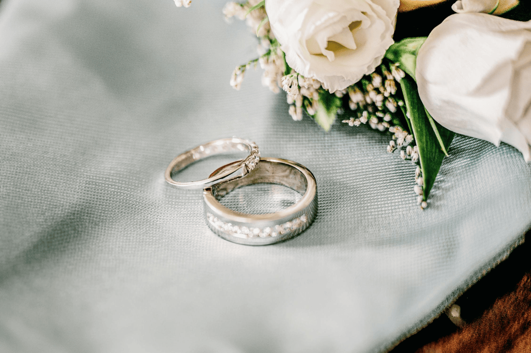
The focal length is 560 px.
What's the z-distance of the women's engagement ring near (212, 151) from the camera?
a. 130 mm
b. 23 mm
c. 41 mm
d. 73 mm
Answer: a
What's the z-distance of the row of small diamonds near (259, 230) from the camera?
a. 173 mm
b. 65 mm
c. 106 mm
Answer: c
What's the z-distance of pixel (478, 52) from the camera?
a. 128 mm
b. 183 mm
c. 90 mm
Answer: c
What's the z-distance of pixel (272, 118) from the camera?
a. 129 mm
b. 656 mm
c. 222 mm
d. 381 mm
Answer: a
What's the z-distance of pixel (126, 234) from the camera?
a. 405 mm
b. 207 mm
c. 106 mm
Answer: c
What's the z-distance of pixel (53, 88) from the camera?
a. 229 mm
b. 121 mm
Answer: b
